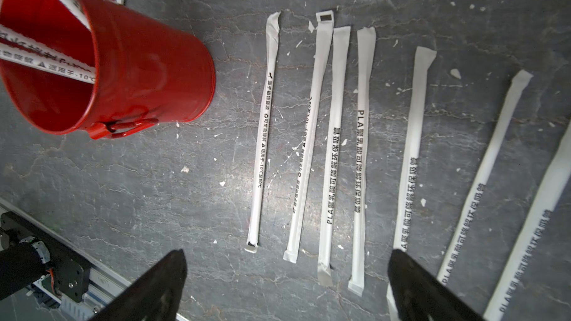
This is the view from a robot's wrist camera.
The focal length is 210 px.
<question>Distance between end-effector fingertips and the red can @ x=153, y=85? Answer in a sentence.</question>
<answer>Measured at the fingertips, my distance to the red can is 6.0 inches.</answer>
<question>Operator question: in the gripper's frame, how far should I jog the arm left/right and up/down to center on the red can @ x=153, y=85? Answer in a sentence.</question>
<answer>The gripper should go 4.1 inches to the left and 2.0 inches up.</answer>
